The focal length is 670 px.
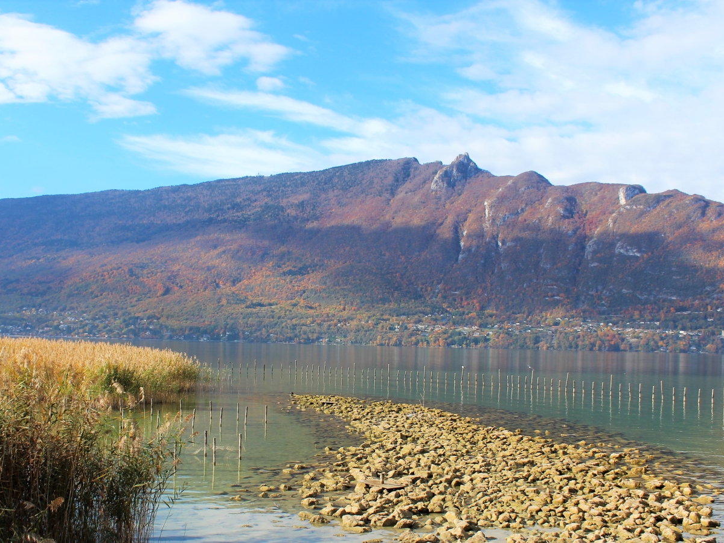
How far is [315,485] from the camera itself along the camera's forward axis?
13.6 m

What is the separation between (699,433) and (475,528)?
20.3 meters

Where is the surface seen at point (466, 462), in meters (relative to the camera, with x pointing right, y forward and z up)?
(2.56, 16.68, -4.73)

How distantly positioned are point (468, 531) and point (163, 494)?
5634 millimetres

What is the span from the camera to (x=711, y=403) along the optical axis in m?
41.2

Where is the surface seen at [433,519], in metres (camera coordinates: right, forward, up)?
(1.21, 11.55, -4.25)

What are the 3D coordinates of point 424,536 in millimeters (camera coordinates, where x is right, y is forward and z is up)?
(939, 10255, -4036)

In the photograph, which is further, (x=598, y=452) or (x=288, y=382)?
(x=288, y=382)

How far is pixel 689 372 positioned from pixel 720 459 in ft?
188

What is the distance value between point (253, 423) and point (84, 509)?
53.1 ft

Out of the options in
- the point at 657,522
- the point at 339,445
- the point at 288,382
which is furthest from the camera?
the point at 288,382

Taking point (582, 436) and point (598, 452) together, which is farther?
point (582, 436)

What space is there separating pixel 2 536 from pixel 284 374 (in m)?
46.0

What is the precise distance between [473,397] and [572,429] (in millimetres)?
12906

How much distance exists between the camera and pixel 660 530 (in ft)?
38.1

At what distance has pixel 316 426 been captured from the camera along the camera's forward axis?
23.2 metres

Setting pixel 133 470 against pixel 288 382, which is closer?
pixel 133 470

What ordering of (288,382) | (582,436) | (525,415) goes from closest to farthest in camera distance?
(582,436), (525,415), (288,382)

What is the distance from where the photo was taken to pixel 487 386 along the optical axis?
4723 cm

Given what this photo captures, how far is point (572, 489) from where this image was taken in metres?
14.2

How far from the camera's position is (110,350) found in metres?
26.5

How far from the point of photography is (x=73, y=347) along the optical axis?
25625 millimetres

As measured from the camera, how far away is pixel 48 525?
6798 mm
